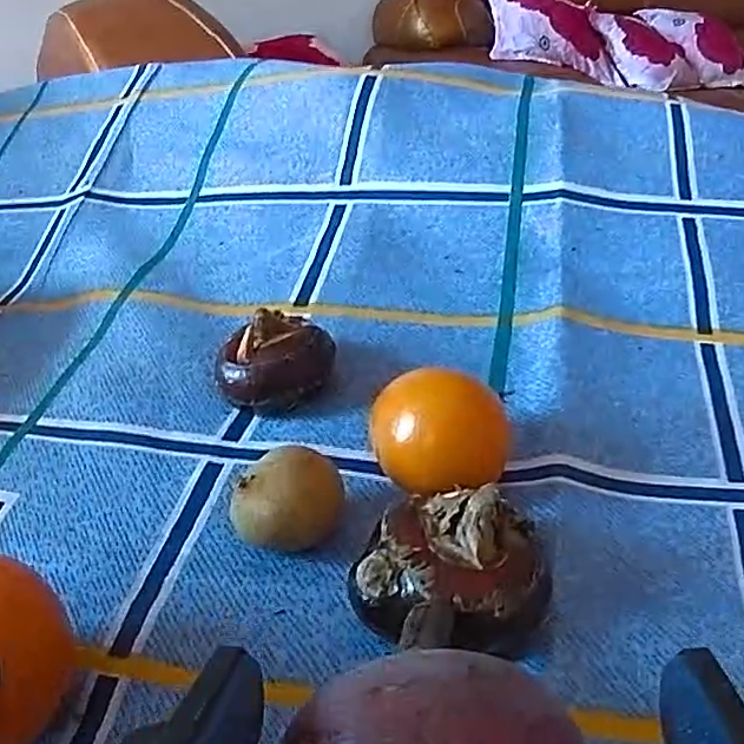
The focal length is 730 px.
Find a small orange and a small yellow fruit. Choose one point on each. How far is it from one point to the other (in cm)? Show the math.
Small orange: pixel (439, 427), depth ≈ 18.2 cm
Small yellow fruit: pixel (288, 501), depth ≈ 17.0 cm
Difference across the image ≈ 4.0 cm
Depth difference = 18.2 − 17.0 = 1.2 cm
Straight-line distance = √(difference across the image² + depth difference²) = √(4.0² + 1.2²) = 4.2 cm
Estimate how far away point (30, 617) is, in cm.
12.8
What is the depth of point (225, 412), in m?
0.227
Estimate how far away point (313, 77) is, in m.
0.330
